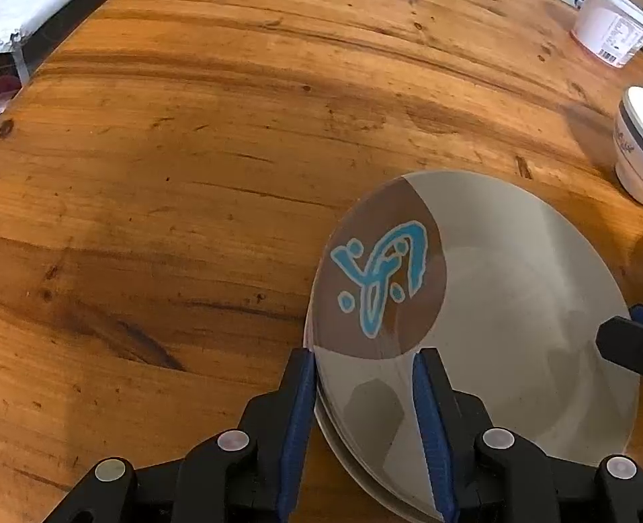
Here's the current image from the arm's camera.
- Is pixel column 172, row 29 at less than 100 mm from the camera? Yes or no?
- No
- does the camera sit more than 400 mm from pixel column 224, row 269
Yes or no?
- No
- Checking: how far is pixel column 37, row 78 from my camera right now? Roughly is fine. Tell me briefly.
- Measured from the camera, pixel column 37, row 78 is 211 mm away.
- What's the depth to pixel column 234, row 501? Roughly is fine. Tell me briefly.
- Pixel column 234, row 501 sits 66 mm from the camera.
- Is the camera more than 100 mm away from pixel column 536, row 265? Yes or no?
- Yes
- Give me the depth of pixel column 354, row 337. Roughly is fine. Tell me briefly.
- Pixel column 354, row 337 sits 130 mm from the camera.
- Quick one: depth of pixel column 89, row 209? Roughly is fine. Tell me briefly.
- Pixel column 89, row 209 is at a depth of 173 mm.
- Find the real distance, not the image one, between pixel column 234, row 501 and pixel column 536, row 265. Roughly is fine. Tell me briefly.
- As the crow flies, pixel column 234, row 501 to pixel column 536, row 265 is 157 mm.
